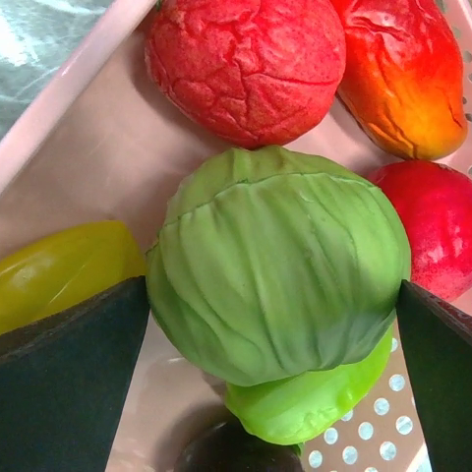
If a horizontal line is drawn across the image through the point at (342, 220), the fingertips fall below it.
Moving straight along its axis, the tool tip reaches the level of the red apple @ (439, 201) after 50 mm.
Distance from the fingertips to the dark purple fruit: 93 mm.
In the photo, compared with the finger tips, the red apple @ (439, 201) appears higher.
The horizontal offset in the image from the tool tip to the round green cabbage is 4 mm to the right.
